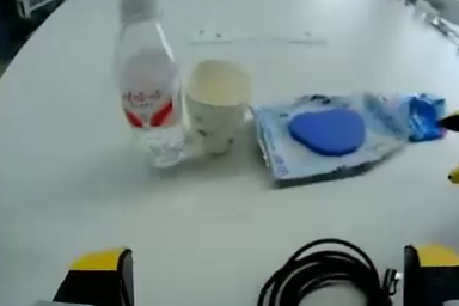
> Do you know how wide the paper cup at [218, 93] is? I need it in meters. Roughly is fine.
0.06 meters.
